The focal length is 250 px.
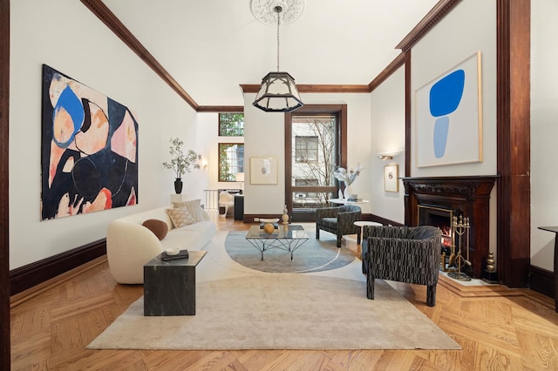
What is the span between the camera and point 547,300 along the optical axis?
2.54 m

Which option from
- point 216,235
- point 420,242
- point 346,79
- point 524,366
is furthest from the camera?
point 346,79

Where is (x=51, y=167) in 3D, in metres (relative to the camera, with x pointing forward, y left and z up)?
(3.01, 2.69, 0.21)

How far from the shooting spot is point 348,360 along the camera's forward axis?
5.65ft

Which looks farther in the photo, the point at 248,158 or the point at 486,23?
the point at 248,158

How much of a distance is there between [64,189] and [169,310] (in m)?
2.24

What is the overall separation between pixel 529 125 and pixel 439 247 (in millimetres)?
1712

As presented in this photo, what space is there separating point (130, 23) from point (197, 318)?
15.3 ft

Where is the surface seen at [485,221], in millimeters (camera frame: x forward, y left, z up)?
(3010, -2447, -429)

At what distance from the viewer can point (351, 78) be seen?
6.49 m

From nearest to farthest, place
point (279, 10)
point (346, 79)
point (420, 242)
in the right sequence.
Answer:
point (420, 242) → point (279, 10) → point (346, 79)

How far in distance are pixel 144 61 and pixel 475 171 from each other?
6.05 metres

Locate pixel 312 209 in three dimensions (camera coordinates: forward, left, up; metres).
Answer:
(7.16, -0.95, -0.68)

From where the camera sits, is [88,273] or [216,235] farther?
[216,235]

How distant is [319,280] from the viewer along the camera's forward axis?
303 centimetres

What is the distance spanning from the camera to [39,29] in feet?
9.32

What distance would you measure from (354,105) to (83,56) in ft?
19.5

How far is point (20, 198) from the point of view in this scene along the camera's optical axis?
2.66 m

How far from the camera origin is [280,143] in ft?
22.9

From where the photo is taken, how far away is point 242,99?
8156 mm

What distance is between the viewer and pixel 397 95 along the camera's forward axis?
5508mm

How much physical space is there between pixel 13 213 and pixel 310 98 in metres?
6.29

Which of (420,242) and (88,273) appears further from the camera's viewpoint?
(88,273)
